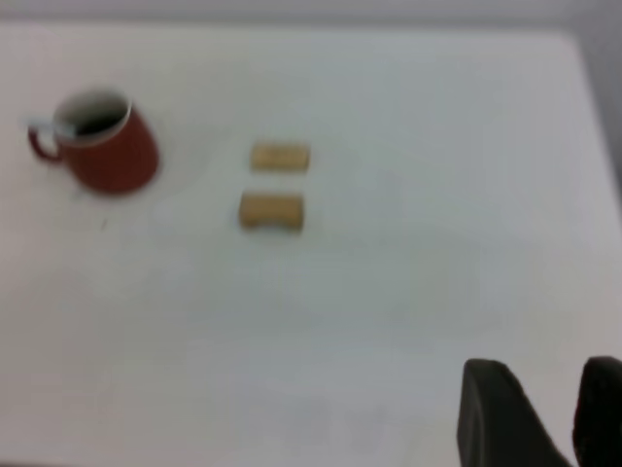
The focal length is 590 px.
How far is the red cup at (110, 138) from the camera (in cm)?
59.7
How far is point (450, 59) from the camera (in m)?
0.76
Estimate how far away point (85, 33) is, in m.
0.81
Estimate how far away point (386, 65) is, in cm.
75.8
